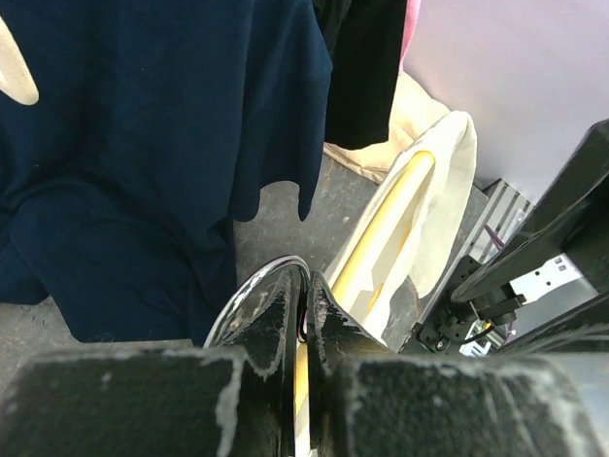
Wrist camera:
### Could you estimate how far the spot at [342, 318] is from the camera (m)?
0.094 meters

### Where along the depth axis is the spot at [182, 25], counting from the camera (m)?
0.268 meters

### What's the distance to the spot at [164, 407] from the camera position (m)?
0.031 meters

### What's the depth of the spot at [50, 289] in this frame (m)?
0.466 meters

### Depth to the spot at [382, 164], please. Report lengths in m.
0.710 meters

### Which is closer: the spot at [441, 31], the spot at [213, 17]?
the spot at [213, 17]

